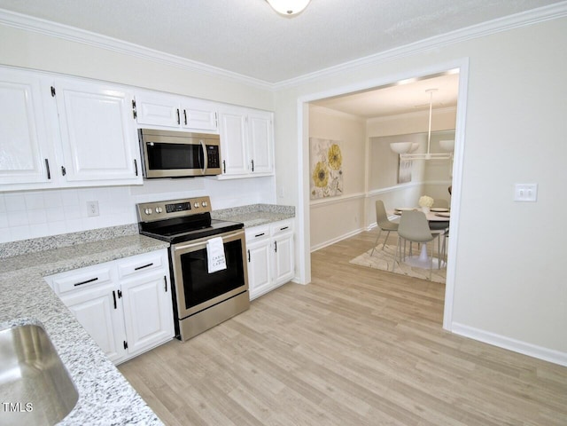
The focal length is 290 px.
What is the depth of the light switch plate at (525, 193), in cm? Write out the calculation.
Edges: (514, 192), (537, 192)
True span ≈ 17.3 cm
Span in pixels = 537 − 514 = 23 px
Depth = focal length × true span ÷ span in pixels = 290 × 17.3 ÷ 23 = 218.1 cm
